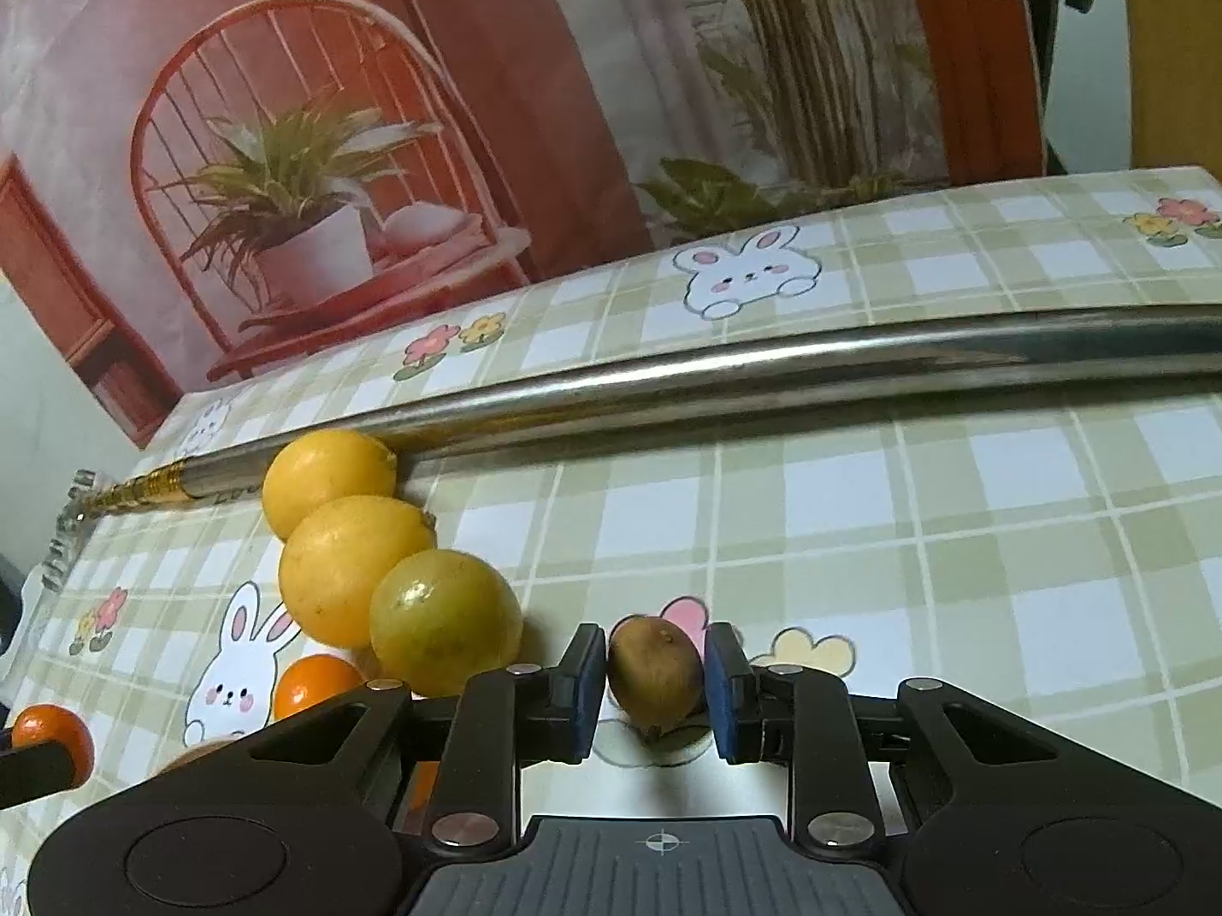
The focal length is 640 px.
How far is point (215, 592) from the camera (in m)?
0.314
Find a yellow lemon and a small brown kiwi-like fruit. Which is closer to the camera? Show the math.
Yellow lemon: pixel (444, 614), depth: about 19.0 cm
Small brown kiwi-like fruit: pixel (652, 661), depth: about 14.0 cm
Comparison: 14.0 < 19.0
Closer: small brown kiwi-like fruit
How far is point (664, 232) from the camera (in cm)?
60.8
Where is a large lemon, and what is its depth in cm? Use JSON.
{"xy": [339, 552], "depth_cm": 21.3}
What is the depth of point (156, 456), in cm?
51.0
